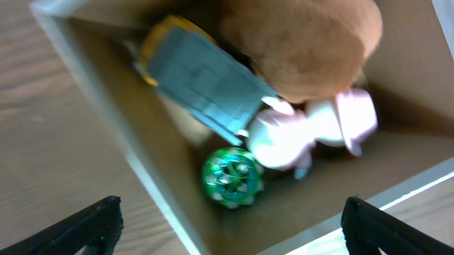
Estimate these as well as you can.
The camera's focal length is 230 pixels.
the brown plush separation from fingertips (inches): 4.0
claw tip to the white-and-pink toy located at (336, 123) distance (inches): 4.6
